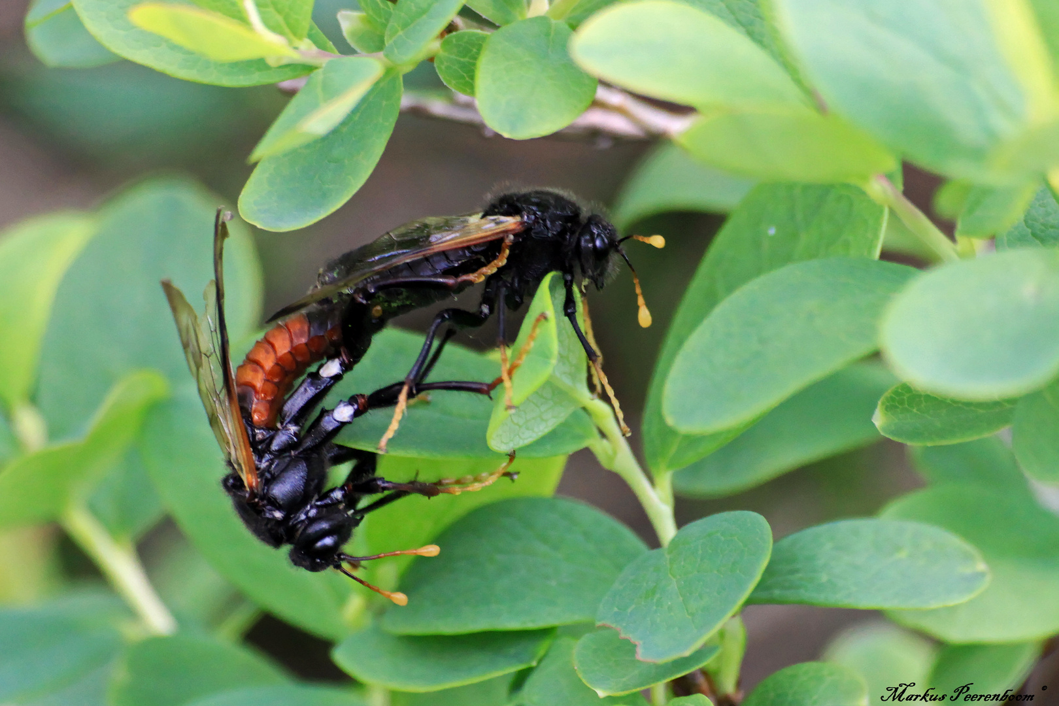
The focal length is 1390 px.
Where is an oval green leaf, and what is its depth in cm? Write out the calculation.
Location: (746, 258)
Endpoints: (645, 453), (827, 186)
Apparent size = √((827 - 645)² + (453 - 186)²) = 323 px
True size ≈ 2.1 cm
Depth = focal length × true size / apparent size = 1390 × 2.1 / 323 = 9.0 cm
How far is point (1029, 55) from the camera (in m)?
0.064
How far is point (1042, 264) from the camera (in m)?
0.067
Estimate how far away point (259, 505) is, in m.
0.102
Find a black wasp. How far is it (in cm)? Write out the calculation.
Location: (476, 258)
Endpoints: (272, 319), (663, 239)
Apparent size = √((663 - 272)² + (319 - 239)²) = 399 px
True size ≈ 3.1 cm
Depth = focal length × true size / apparent size = 1390 × 3.1 / 399 = 10.8 cm
